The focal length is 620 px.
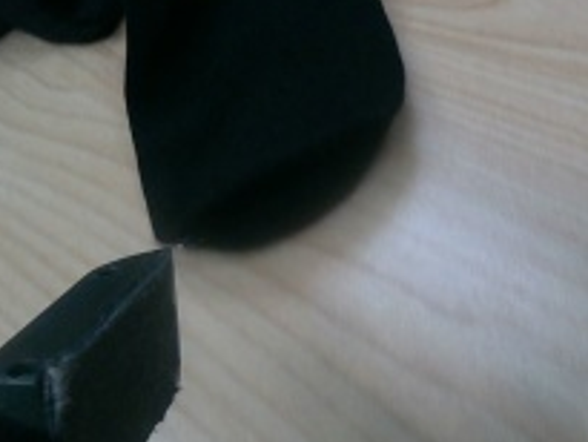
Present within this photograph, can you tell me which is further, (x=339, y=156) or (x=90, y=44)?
(x=90, y=44)

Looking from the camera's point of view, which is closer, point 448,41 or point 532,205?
point 532,205

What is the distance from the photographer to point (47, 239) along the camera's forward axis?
0.614 ft

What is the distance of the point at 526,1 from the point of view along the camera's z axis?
0.182 m

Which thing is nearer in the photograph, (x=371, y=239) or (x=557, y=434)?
(x=557, y=434)

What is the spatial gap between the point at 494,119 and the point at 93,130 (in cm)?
12.4

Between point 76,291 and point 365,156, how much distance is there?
0.099 meters

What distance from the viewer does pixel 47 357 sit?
2.71 inches

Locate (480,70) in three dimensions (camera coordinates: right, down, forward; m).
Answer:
(0.053, -0.042, 0.174)

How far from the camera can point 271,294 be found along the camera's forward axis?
15.5 centimetres

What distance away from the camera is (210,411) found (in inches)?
5.66

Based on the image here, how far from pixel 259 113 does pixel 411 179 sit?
4.4cm

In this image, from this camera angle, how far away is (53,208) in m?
0.193

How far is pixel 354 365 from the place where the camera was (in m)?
0.139

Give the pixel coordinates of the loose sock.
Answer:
(253, 87)

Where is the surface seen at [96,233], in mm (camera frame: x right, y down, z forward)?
(-55, 4, 183)

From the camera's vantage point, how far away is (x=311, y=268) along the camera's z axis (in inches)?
6.14

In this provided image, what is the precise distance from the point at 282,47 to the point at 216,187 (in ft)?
0.155
